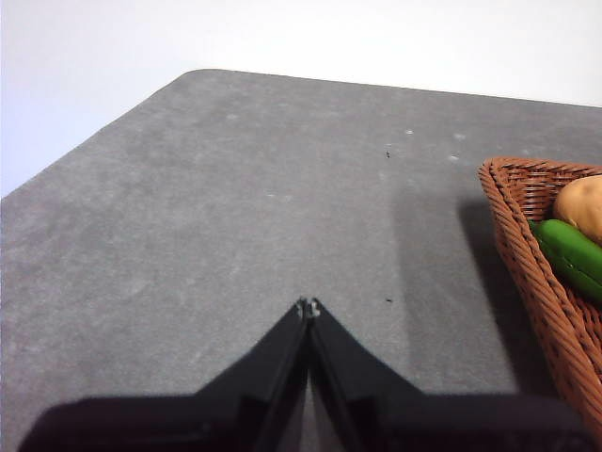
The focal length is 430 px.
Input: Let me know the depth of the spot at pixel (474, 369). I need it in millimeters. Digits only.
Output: 255
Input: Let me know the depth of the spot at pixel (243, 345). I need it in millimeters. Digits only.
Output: 257
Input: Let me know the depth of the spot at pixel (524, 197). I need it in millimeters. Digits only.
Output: 365
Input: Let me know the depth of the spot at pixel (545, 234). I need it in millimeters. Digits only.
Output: 311
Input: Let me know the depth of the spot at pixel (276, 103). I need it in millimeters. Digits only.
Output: 622
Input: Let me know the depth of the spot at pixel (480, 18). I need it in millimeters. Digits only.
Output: 646
